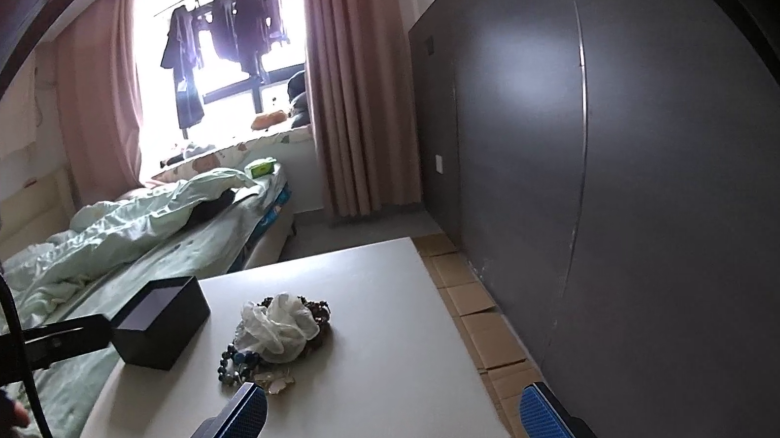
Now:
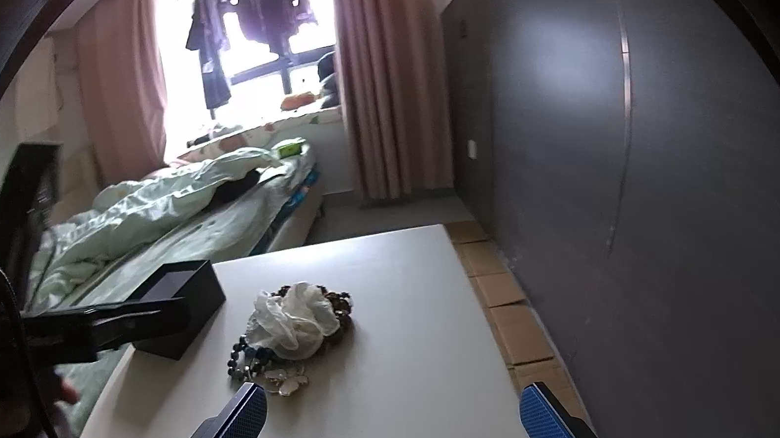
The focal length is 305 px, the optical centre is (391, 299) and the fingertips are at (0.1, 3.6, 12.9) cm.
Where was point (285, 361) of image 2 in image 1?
[271, 364]
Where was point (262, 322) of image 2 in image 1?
[250, 330]
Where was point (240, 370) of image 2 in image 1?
[230, 375]
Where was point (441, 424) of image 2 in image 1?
[416, 410]
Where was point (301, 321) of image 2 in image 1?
[285, 327]
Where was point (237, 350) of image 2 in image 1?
[226, 357]
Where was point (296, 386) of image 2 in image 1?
[283, 385]
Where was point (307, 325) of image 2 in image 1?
[290, 331]
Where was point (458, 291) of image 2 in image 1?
[428, 298]
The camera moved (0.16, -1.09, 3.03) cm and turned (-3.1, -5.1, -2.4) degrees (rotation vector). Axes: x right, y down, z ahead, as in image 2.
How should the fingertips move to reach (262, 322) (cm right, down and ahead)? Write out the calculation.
In image 1: (250, 330)
Lens distortion: too large to triangulate
Depth by eye ≈ 24.4 cm
Right of the camera ≈ -11.0 cm
Down from the camera ≈ 2.0 cm
Offset = (right, down, depth) − fingertips = (-11.0, 2.0, 24.4) − (0.1, 3.6, 12.9) = (-11.1, -1.6, 11.5) cm
Between the fingers? no
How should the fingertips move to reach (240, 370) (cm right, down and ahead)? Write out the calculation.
In image 1: (230, 375)
Lens distortion: too large to triangulate
Depth by eye ≈ 24.7 cm
Right of the camera ≈ -13.7 cm
Down from the camera ≈ 6.4 cm
Offset = (right, down, depth) − fingertips = (-13.7, 6.4, 24.7) − (0.1, 3.6, 12.9) = (-13.8, 2.8, 11.8) cm
Between the fingers? no
